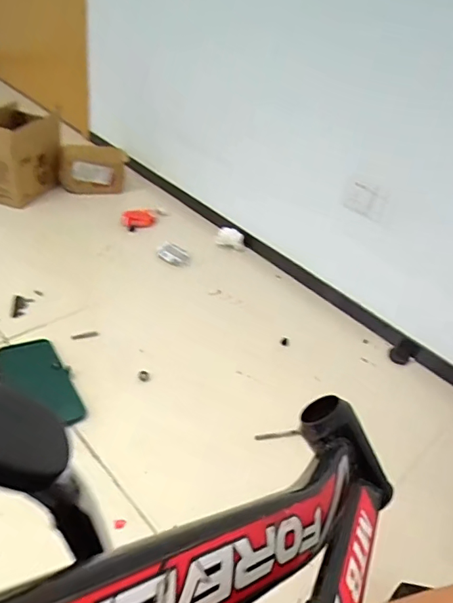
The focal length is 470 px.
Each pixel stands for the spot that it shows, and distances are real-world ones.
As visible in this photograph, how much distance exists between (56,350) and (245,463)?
1.630 feet

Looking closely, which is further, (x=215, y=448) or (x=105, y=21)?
(x=105, y=21)

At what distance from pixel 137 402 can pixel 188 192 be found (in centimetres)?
86.8

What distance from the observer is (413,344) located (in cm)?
122.2

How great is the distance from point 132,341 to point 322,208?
0.656m

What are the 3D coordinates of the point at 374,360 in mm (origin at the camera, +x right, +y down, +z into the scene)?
(377, 151, 1185)

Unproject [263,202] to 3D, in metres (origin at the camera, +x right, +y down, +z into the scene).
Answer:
(0.115, -0.308, 1.440)

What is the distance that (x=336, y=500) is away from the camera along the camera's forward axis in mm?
399

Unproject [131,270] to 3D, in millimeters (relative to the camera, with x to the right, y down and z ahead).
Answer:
(-276, -91, 1354)

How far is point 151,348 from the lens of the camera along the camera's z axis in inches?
44.26

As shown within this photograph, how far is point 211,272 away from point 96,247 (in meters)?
0.353

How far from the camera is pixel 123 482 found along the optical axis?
859mm

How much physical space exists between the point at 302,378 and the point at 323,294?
0.307 m

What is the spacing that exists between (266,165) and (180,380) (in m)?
0.611

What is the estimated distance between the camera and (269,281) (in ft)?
4.615

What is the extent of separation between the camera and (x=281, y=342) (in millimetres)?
1200

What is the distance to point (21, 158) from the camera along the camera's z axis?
1413 millimetres

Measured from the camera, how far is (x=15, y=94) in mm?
2175

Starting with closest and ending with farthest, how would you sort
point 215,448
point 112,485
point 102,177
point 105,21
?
point 112,485 < point 215,448 < point 105,21 < point 102,177

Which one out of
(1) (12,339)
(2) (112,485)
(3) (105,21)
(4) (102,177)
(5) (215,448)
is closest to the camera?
(2) (112,485)

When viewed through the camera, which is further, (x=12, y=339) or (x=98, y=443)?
(x=12, y=339)

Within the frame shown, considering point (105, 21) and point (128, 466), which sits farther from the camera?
point (105, 21)

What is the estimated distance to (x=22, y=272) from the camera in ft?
4.084
